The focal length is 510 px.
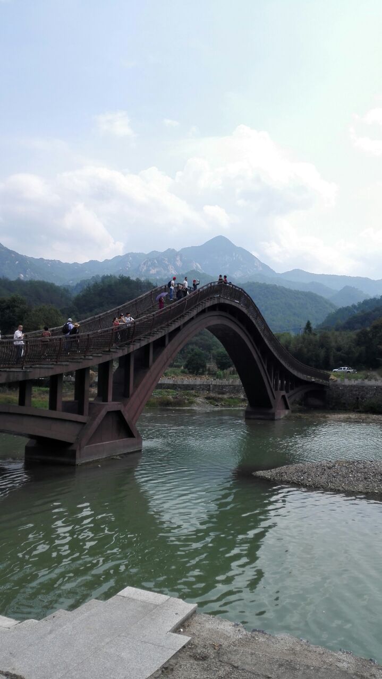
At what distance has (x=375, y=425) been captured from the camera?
42.8 meters

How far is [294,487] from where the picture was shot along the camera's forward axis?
61.1ft

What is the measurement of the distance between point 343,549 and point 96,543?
228 inches

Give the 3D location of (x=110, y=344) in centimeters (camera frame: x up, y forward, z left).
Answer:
(-19, 2130, 337)

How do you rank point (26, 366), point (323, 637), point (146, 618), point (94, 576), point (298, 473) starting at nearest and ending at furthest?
point (146, 618), point (323, 637), point (94, 576), point (26, 366), point (298, 473)

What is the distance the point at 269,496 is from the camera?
17156 mm

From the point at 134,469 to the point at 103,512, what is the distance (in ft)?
19.6

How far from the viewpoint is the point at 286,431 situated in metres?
37.6

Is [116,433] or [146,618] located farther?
[116,433]

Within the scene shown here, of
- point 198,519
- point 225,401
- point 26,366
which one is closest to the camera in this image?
point 198,519

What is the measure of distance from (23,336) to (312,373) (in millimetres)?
44172

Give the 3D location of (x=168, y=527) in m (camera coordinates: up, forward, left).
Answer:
(-4.94, 13.32, 0.60)

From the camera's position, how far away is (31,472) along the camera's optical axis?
19.0 meters

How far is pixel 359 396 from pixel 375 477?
39.2 metres

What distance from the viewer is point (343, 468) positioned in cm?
2066

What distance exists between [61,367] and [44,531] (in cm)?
680

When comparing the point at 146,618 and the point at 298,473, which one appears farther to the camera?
the point at 298,473

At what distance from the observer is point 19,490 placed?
53.5 ft

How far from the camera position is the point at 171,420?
4116cm

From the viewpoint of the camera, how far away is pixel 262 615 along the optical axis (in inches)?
336

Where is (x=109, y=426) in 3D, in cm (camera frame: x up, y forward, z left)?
(-379, 2216, 357)

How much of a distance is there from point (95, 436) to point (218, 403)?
3669 cm

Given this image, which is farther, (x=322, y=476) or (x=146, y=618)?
(x=322, y=476)
